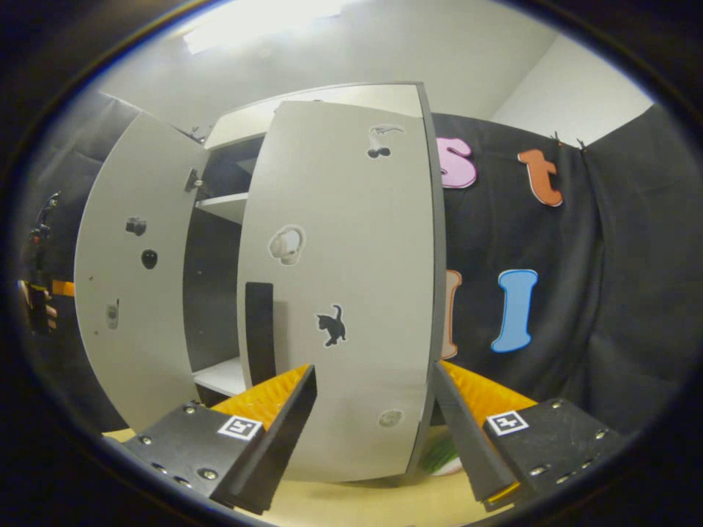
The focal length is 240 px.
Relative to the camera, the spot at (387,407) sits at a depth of 0.28 metres.
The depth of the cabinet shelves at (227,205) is 0.44 metres.
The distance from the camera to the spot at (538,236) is 0.60 metres.
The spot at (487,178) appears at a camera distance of 0.65 metres.
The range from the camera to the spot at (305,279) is 0.29 metres.
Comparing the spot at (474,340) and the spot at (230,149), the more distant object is the spot at (474,340).
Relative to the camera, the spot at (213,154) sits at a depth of 0.43 metres.
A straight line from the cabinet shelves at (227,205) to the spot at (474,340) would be 0.80 metres long.
